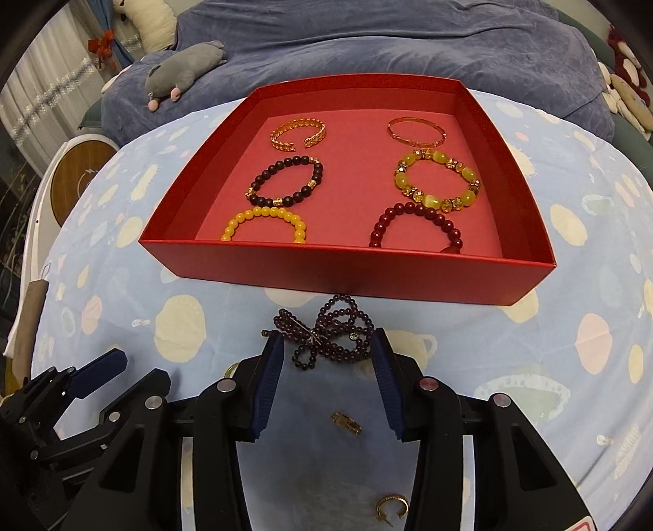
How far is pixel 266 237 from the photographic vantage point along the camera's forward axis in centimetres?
17.6

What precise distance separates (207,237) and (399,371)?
0.173m

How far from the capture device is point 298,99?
0.249 meters

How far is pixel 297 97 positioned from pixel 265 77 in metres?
0.589

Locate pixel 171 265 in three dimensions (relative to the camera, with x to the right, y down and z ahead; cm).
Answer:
(-11.1, -0.7, 15.4)

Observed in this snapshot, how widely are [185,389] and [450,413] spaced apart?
150mm

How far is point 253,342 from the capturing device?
143 mm

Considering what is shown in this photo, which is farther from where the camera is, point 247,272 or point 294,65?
point 294,65

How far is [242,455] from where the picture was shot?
0.110 m

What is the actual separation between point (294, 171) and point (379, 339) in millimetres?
165

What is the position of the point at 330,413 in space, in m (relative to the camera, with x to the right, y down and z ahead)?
(0.001, 0.072, 0.117)

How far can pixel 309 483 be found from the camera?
0.099 m

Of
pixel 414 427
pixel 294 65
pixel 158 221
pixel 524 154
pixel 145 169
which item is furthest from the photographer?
pixel 294 65

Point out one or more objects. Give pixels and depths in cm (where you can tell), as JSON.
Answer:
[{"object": "red box", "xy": [350, 268], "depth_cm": 11.6}, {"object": "tangled dark purple bead strand", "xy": [326, 339]}, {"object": "small gold clasp", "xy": [346, 422], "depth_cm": 11.1}, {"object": "gold hoop", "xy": [391, 507]}]

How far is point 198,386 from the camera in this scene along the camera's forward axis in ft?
0.436

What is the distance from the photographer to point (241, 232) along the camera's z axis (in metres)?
0.183

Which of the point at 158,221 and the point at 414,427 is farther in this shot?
the point at 158,221

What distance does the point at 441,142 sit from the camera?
0.654 feet
